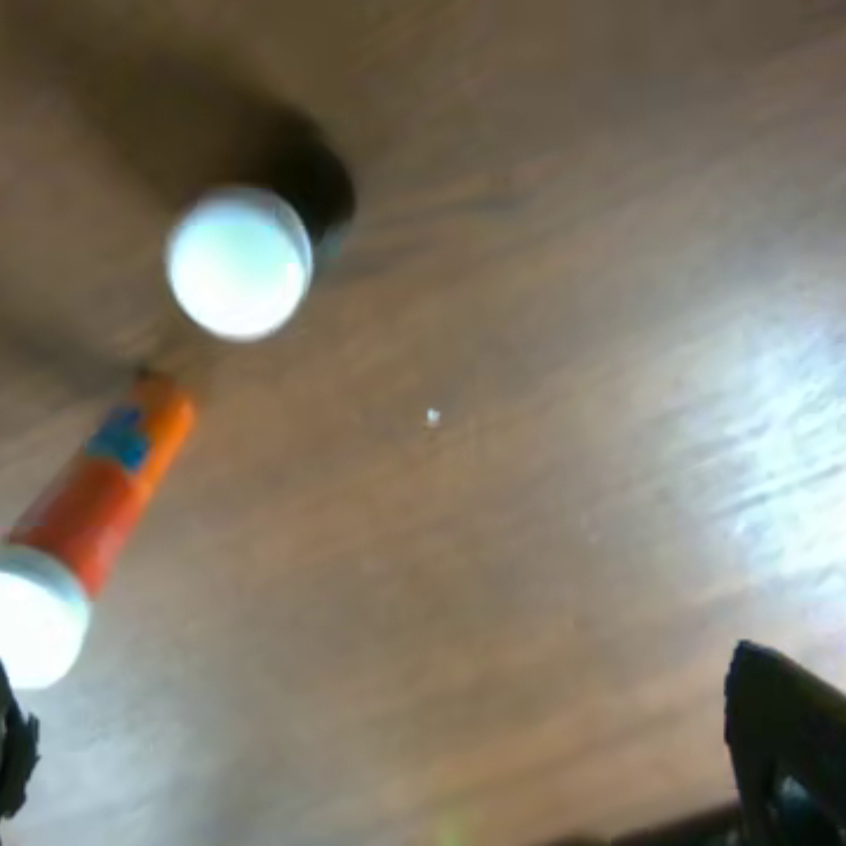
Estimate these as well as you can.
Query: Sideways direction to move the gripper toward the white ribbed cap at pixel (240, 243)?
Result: left
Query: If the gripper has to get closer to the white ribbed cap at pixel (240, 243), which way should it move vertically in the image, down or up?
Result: up
